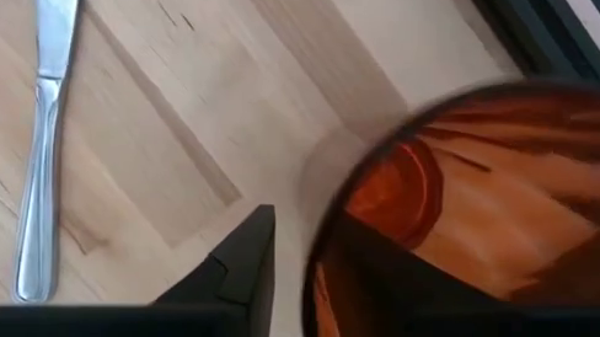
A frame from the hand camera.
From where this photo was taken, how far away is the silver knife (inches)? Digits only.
7.2
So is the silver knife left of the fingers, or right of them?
left
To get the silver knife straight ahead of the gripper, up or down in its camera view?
up
